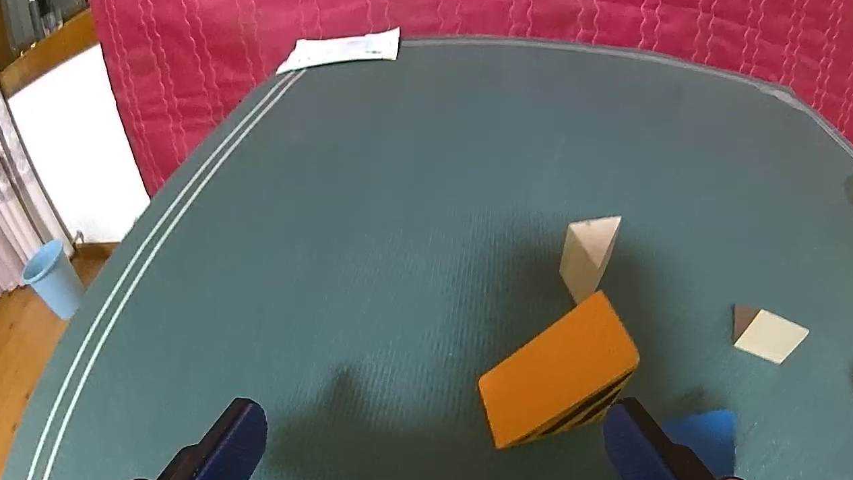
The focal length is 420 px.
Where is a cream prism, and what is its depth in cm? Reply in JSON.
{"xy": [590, 251], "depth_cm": 15.8}
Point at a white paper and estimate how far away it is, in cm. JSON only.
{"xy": [340, 50], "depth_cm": 45.0}
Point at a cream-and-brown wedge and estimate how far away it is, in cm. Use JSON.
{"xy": [769, 333], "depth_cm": 14.0}
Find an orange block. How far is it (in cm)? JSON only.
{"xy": [560, 380], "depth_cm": 12.6}
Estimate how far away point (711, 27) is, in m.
0.449
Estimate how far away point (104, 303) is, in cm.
18.8
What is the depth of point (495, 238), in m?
0.210
